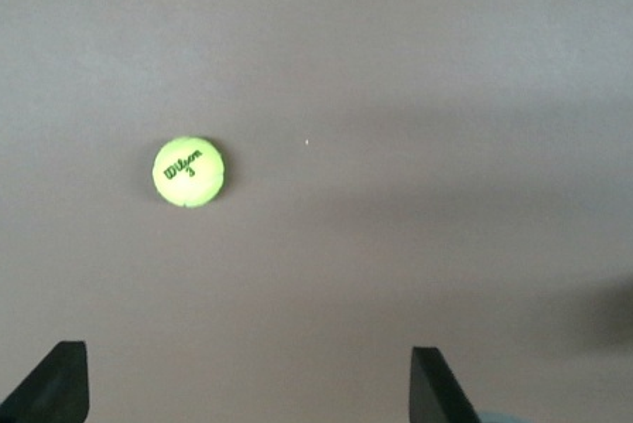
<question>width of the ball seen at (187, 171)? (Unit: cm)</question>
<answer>6.7 cm</answer>
